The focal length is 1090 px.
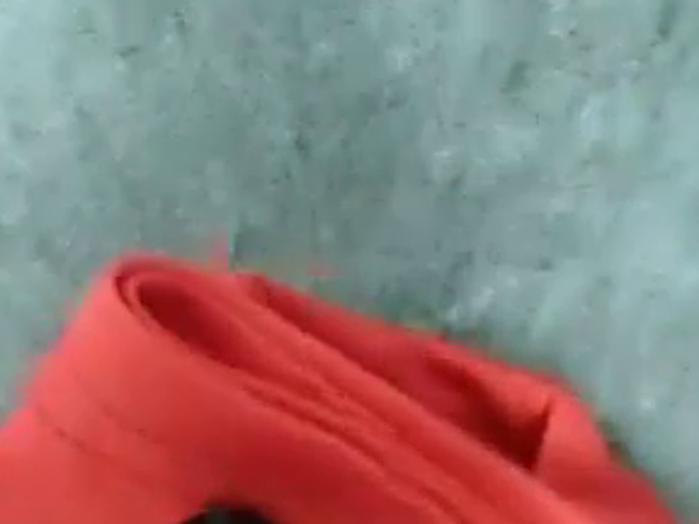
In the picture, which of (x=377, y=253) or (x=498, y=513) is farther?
(x=377, y=253)

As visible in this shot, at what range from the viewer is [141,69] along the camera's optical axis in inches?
5.89

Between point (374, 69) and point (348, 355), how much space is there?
0.135ft

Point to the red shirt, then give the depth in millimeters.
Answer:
(331,379), 125 millimeters

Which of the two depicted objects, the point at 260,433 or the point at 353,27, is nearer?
the point at 260,433

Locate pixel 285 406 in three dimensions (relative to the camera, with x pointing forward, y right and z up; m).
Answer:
(0.125, -0.007, -0.017)

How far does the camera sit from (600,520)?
12.1 cm

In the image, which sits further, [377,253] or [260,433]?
[377,253]

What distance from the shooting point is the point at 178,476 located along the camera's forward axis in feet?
0.427

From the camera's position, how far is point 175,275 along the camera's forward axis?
0.127m

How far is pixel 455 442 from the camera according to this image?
12.3cm

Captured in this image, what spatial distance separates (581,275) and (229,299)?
4.7 centimetres

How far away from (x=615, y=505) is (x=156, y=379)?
5.5 centimetres

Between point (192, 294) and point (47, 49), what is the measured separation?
46 millimetres

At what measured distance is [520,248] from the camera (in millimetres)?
145

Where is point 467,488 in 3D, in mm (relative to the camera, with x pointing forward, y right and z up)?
(122, 13, -25)

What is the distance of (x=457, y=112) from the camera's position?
14.7 centimetres

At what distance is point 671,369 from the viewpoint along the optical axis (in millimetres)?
142
